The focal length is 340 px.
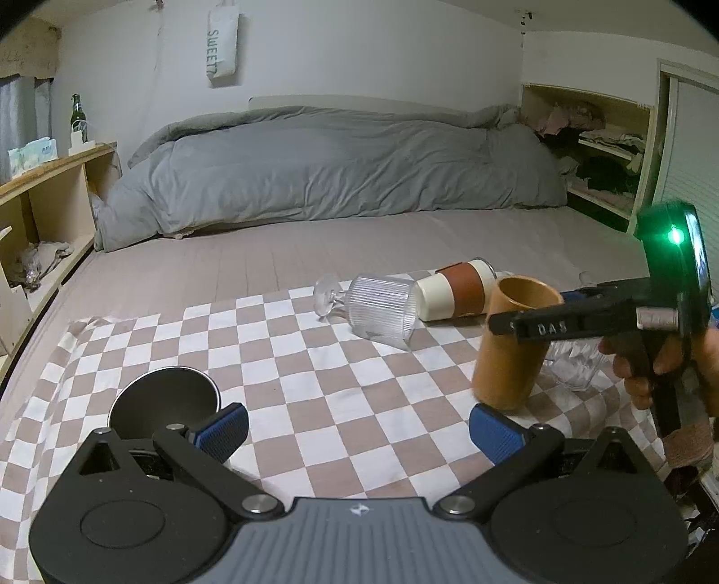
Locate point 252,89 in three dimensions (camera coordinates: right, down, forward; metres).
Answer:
(-0.402, -0.909, 1.000)

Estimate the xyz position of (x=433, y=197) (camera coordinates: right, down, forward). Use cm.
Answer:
(26.3, -44.9, 108.6)

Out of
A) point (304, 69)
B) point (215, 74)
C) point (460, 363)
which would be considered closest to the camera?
point (460, 363)

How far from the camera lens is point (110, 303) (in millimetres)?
553

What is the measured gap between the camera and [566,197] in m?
1.294

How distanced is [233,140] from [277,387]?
3.090 feet

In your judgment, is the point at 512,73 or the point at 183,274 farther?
the point at 512,73

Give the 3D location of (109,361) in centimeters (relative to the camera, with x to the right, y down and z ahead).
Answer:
(-31.5, 4.5, 34.0)

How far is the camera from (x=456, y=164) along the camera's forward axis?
43.95 inches

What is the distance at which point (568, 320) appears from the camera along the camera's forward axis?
6.85 inches

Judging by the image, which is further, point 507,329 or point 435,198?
point 435,198

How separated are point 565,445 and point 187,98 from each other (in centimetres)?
141.4

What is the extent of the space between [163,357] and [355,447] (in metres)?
0.256

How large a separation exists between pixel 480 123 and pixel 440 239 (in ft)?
2.976

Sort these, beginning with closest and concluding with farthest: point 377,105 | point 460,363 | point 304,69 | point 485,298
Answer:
point 460,363 → point 485,298 → point 304,69 → point 377,105

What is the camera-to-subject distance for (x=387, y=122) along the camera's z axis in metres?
1.138

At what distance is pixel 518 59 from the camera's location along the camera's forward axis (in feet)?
3.904

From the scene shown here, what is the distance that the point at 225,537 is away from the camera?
4.8 centimetres

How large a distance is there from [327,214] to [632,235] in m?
1.240

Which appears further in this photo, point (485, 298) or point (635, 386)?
point (485, 298)

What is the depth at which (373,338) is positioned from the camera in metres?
0.407

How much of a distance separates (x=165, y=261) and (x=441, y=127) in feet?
3.818

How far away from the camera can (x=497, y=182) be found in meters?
1.144
